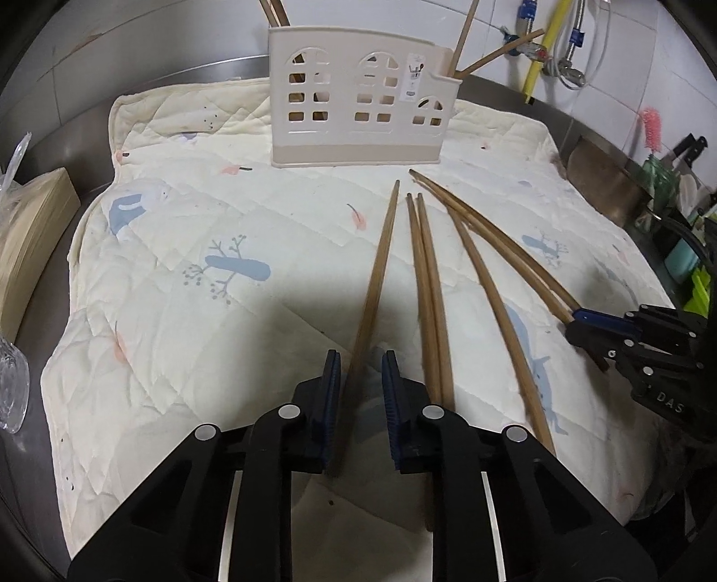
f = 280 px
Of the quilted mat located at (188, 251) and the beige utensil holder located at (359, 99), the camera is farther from the beige utensil holder.
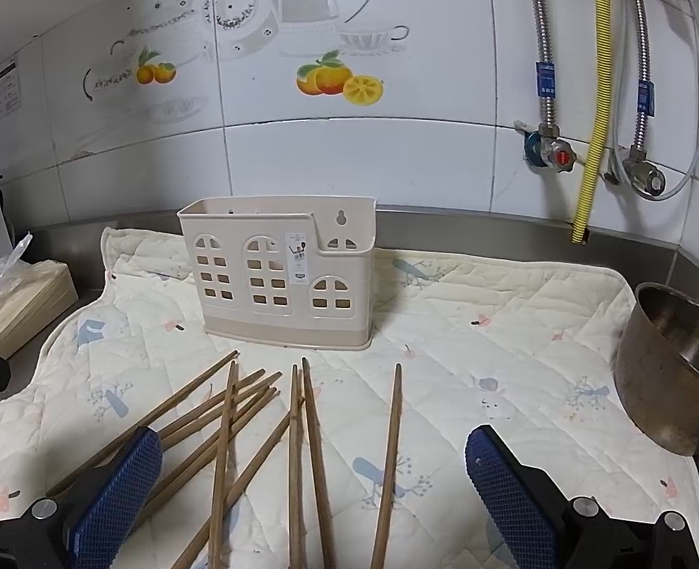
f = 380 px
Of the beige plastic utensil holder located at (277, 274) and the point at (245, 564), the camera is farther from the beige plastic utensil holder located at (277, 274).
